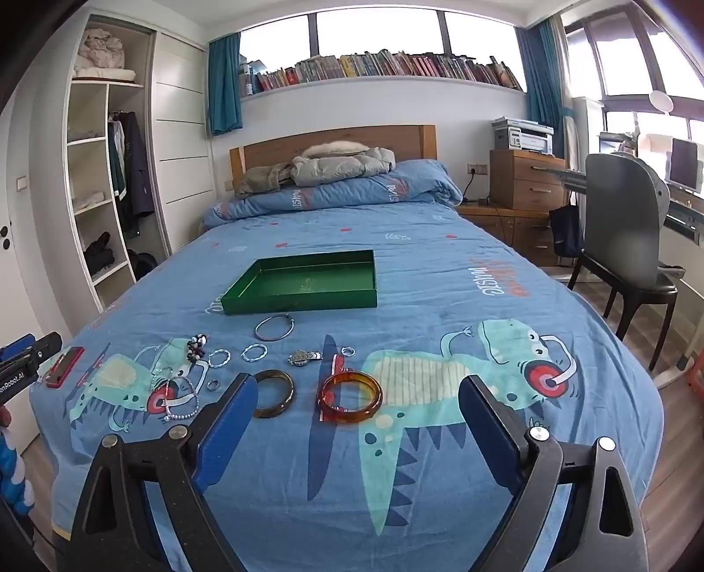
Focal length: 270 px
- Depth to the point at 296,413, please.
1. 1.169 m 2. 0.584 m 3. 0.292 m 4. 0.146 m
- 3. 0.292 m
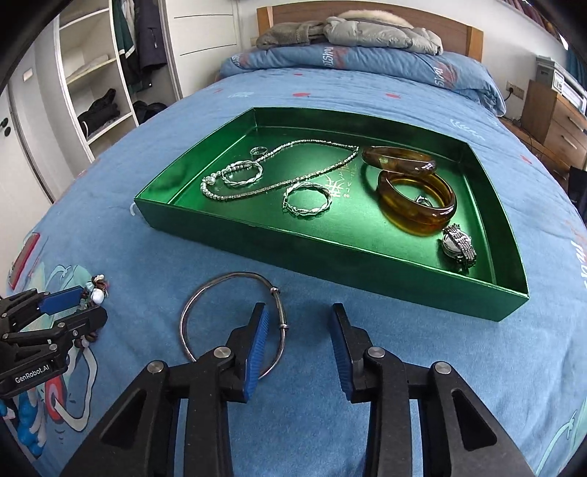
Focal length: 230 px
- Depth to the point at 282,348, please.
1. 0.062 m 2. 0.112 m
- 2. 0.112 m
